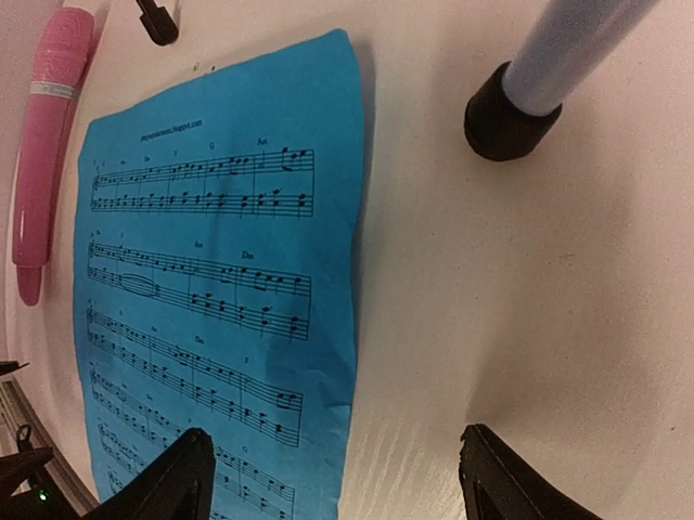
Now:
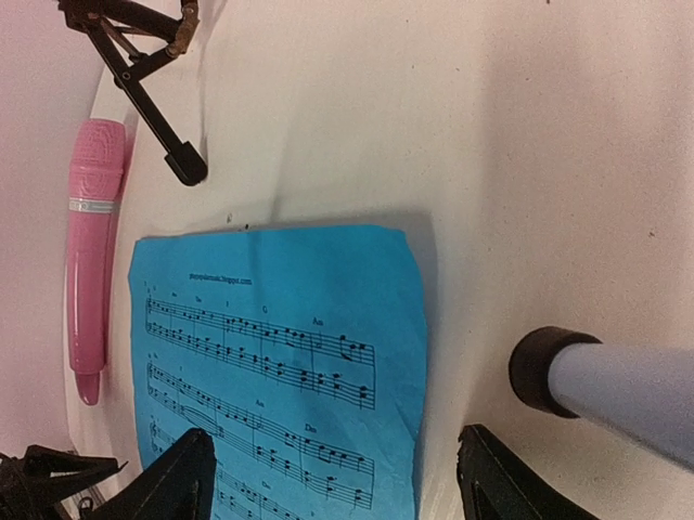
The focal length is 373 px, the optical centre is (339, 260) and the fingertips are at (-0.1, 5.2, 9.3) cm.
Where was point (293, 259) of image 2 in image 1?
[245, 91]
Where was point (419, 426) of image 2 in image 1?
[357, 214]
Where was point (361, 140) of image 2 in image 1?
out of view
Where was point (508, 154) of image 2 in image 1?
out of view
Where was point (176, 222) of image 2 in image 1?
[133, 94]
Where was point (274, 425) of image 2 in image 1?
[211, 264]
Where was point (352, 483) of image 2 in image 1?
[288, 310]
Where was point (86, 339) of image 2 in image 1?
[31, 230]
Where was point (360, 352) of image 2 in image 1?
[301, 159]
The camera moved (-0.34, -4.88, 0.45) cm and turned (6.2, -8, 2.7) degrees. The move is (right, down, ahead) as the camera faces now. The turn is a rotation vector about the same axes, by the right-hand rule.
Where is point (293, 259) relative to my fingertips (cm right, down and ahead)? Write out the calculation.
In image 1: (245, 91)
Lens distortion: too large to triangulate
Depth by eye ≈ 13.8 cm
Right of the camera = (x − centre x) × depth ÷ focal length = (293 − 339) × 13.8 ÷ 373 = -1.7 cm
Down from the camera = (y − centre y) × depth ÷ focal length = (259 − 260) × 13.8 ÷ 373 = 0.0 cm
From the fingertips = (right, down, depth) − fingertips = (-1.7, 0.0, 13.8) − (-0.1, 5.2, 9.3) = (-1.6, -5.2, 4.5) cm
Would closing now pinch that exact spot? no
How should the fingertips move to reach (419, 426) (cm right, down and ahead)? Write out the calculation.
In image 1: (357, 214)
Lens distortion: too large to triangulate
Depth by eye ≈ 10.5 cm
Right of the camera ≈ 2.4 cm
Down from the camera ≈ 5.1 cm
From the fingertips = (right, down, depth) − fingertips = (2.4, 5.1, 10.5) − (-0.1, 5.2, 9.3) = (2.5, -0.1, 1.2) cm
Would closing now pinch that exact spot? maybe
